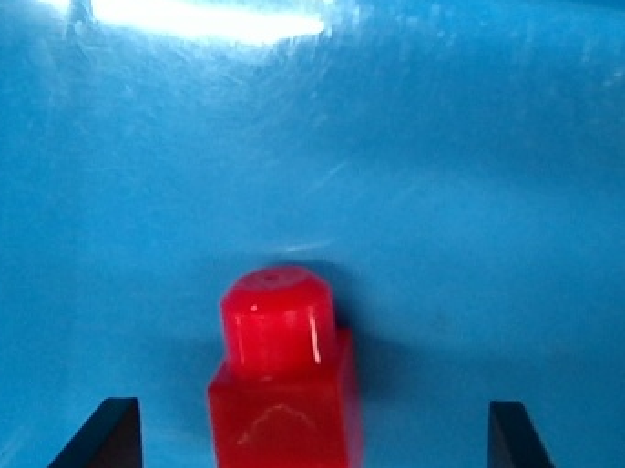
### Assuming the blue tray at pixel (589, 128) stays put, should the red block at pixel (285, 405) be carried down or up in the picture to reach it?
Up

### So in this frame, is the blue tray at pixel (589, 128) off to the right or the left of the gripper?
Right

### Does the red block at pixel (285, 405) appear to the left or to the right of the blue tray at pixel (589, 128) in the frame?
Left

